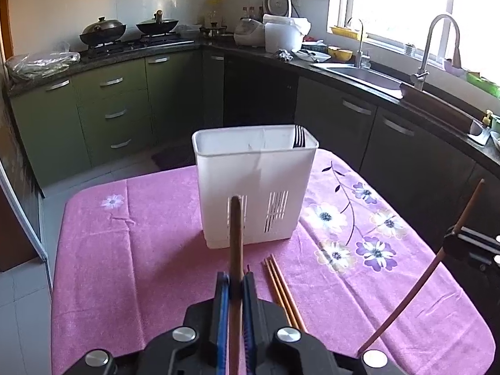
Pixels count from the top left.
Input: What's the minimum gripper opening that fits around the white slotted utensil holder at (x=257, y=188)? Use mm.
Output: 138 mm
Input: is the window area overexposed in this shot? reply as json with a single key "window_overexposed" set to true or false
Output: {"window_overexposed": true}
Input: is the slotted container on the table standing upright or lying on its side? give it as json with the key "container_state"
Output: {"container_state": "upright"}
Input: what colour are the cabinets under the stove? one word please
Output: green
